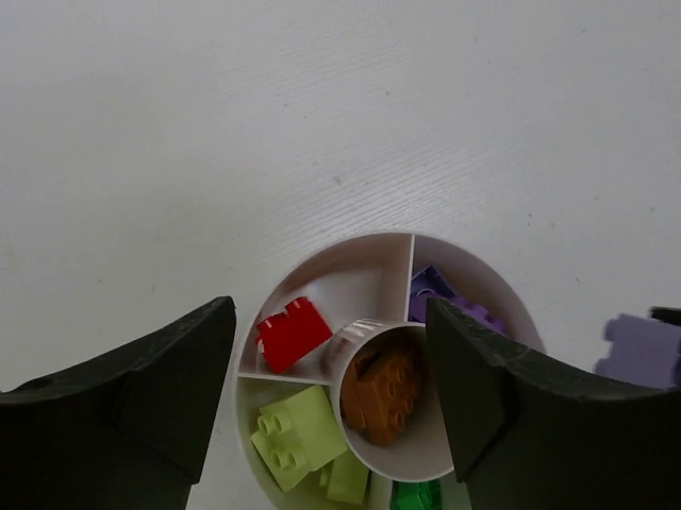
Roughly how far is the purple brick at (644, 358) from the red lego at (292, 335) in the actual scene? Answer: around 139 millimetres
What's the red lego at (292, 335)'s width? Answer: around 31 millimetres
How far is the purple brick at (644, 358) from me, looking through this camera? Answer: around 149 millimetres
